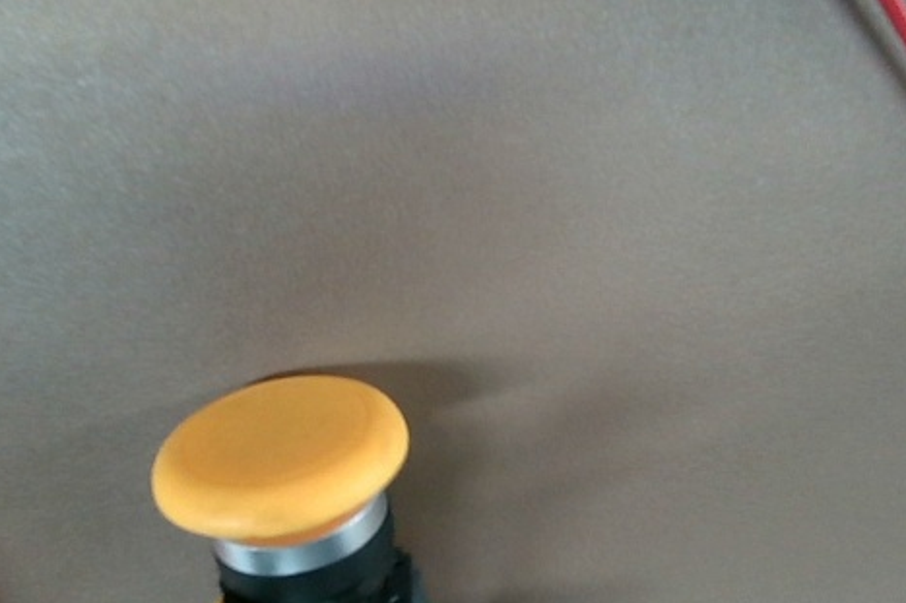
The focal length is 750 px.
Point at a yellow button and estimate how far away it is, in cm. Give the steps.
Location: (288, 454)
Edges: (156, 460), (404, 460)
Span in pixels = 404 - 156 = 248 px
Real span ≈ 3.6 cm
Depth = focal length × real span / span in pixels = 750 × 3.6 / 248 = 10.9 cm
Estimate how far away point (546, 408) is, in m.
0.132
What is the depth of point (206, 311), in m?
0.125
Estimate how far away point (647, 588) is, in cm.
14.8
